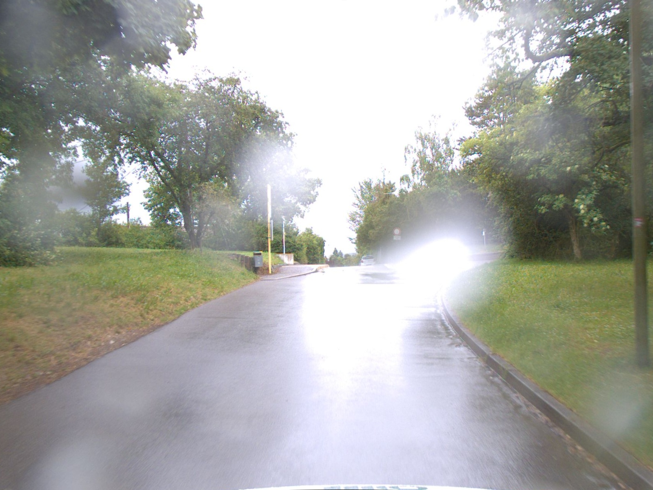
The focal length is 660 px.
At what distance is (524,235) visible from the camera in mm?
23930

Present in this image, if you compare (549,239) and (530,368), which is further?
(549,239)

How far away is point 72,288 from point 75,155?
42.6 ft

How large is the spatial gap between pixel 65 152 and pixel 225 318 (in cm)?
1400

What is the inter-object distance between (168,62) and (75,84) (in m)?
12.0

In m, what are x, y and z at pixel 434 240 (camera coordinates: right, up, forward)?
(9.09, 0.35, 55.32)

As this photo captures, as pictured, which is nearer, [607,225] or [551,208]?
[607,225]

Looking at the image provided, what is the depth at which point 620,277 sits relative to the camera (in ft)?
48.8

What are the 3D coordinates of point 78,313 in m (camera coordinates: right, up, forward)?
(-3.74, -0.98, 10.02)

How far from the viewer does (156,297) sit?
1294 centimetres

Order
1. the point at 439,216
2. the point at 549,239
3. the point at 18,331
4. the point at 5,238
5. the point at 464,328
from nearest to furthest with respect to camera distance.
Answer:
the point at 18,331
the point at 464,328
the point at 5,238
the point at 549,239
the point at 439,216

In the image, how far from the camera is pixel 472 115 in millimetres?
50549

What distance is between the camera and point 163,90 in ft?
71.3

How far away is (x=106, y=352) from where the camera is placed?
858 centimetres

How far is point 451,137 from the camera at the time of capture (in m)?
51.9

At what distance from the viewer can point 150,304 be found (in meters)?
12.3

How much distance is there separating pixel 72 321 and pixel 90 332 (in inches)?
13.7

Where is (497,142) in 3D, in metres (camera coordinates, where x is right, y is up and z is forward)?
(5.91, 3.36, 22.59)

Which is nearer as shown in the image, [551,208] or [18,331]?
[18,331]

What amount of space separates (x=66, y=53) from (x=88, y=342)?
148 inches

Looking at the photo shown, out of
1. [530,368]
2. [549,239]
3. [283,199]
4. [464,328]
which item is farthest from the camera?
[283,199]

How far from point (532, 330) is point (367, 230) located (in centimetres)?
5874

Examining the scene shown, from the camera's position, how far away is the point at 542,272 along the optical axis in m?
17.3
